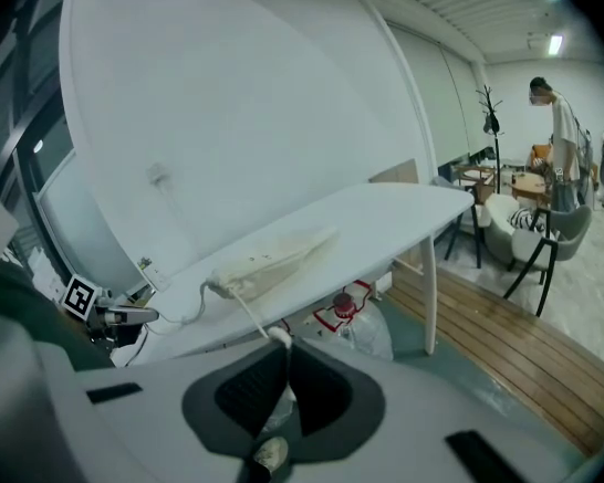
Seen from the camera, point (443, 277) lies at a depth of one hundred sixteen centimetres.
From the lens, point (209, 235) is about seventy-nine centimetres away.
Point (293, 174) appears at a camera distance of eighty-seven centimetres.
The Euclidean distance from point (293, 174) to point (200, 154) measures forty-eight centimetres.
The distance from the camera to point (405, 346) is seventy-four centimetres.
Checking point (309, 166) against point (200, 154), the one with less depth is point (200, 154).
